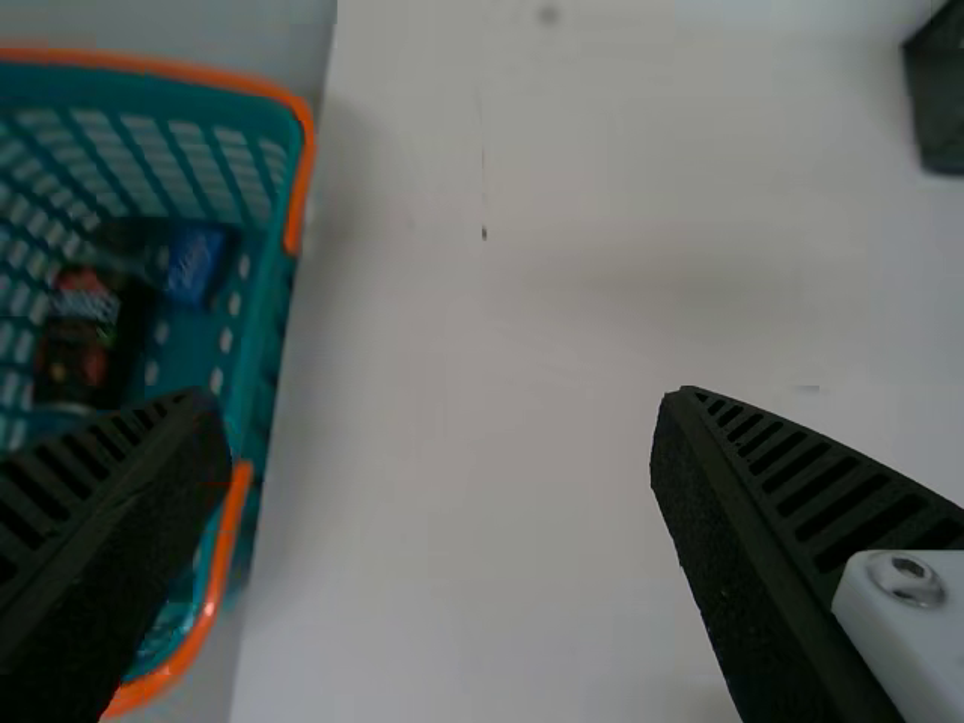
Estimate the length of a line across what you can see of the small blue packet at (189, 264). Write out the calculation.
True size ~ 4.2 cm
Edges: (169, 262), (220, 267)
Size in the image = sqrt((220 - 169)**2 + (267 - 262)**2) = 51 px
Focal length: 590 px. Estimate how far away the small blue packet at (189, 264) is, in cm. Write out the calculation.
Depth = focal length * true size / size in the image = 590 * 4.2 / 51 = 48.6 cm
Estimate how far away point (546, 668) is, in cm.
35.1
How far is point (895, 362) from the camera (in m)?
0.427
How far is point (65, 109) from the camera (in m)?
0.409
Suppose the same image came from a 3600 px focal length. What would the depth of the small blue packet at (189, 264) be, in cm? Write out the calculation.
Depth = focal length * true size / size in the image = 3600 * 4.2 / 51 = 296.5 cm
